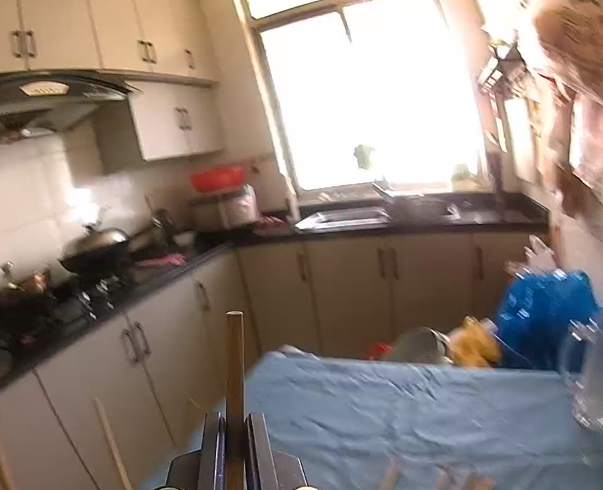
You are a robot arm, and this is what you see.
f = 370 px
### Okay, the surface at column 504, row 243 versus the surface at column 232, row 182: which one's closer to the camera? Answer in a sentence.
Looking at the surface at column 504, row 243 and the surface at column 232, row 182, the camera sits closer to the surface at column 504, row 243.

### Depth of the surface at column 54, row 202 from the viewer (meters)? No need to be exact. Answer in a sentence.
From the look of it, the surface at column 54, row 202 is 1.4 m from the camera.

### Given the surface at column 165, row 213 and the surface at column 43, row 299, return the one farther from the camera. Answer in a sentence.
When the surface at column 165, row 213 and the surface at column 43, row 299 are compared by camera distance, the farther is the surface at column 165, row 213.

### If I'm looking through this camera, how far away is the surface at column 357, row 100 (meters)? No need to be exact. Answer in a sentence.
The distance from the camera to the surface at column 357, row 100 is 2.0 m.

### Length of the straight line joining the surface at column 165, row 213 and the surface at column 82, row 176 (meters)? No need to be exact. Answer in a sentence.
The surface at column 82, row 176 lies at a distance from the surface at column 165, row 213 of about 0.5 m.

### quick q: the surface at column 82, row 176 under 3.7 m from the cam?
Yes

